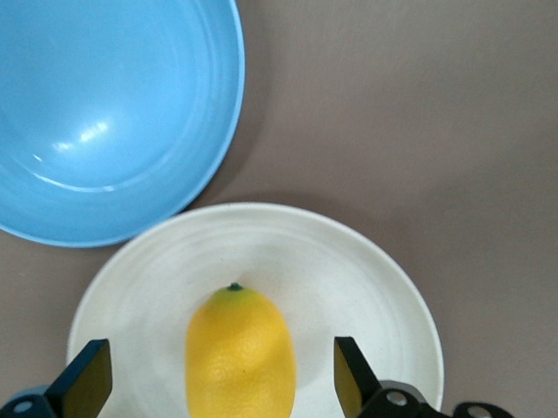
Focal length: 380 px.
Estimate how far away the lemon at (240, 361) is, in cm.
21.1
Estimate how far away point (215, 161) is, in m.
0.208
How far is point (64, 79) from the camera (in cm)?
22.8
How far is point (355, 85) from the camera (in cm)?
22.0
